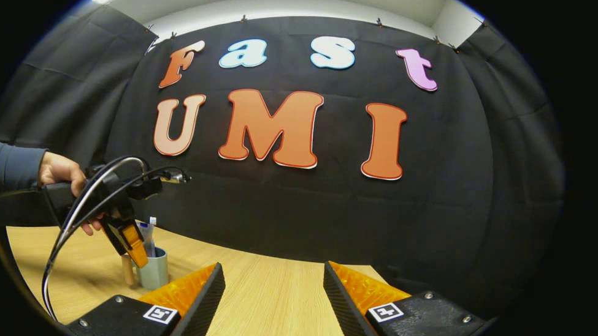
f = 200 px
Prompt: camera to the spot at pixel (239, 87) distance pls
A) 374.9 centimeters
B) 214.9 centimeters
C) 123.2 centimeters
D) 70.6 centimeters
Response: D

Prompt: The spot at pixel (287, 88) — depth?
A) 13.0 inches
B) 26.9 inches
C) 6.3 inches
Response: B

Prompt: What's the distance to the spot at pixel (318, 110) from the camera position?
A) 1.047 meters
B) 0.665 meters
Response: B

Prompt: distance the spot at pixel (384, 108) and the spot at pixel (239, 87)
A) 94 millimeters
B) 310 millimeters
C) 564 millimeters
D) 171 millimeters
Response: C

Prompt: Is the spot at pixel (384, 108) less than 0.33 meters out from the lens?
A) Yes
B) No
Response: B

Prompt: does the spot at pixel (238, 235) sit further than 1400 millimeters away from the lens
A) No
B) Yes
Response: A

